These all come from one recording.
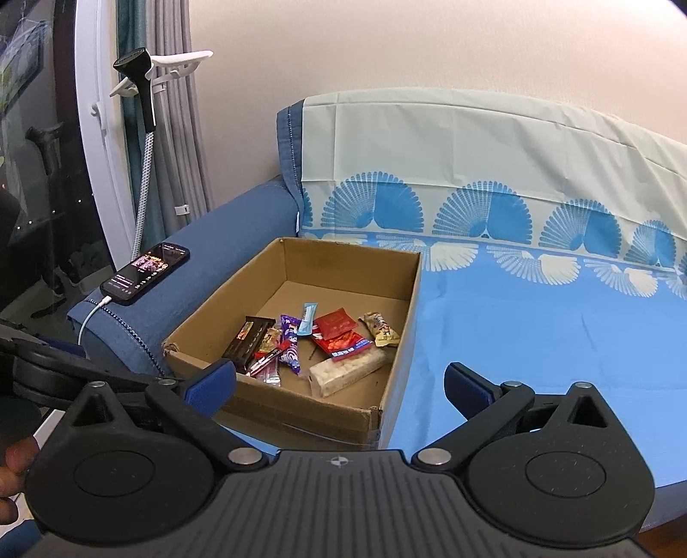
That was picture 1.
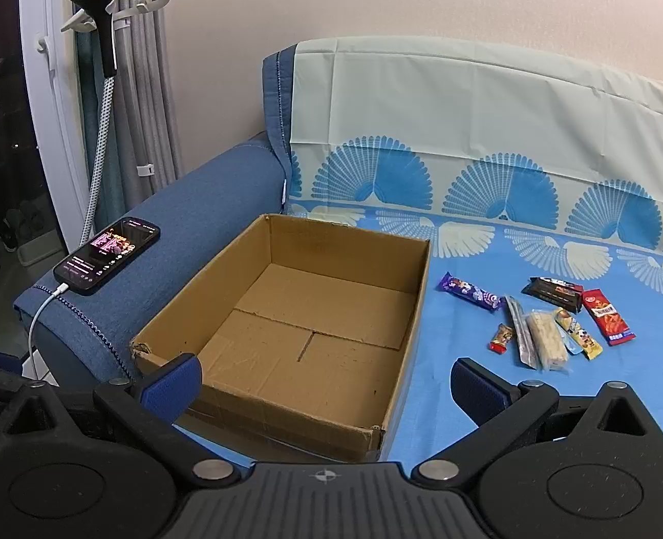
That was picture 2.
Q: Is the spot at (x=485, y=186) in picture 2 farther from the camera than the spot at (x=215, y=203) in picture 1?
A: Nope.
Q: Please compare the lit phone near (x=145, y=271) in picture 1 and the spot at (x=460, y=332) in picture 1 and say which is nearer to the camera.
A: The lit phone near (x=145, y=271) in picture 1.
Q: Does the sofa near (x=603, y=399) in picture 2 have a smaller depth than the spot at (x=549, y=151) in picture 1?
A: Yep.
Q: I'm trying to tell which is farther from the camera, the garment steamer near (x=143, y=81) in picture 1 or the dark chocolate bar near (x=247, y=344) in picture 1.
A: The garment steamer.
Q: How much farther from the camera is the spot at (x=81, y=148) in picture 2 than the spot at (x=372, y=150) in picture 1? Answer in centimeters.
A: 19.0 cm.
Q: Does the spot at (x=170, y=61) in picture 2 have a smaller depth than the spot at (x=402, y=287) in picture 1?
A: Nope.
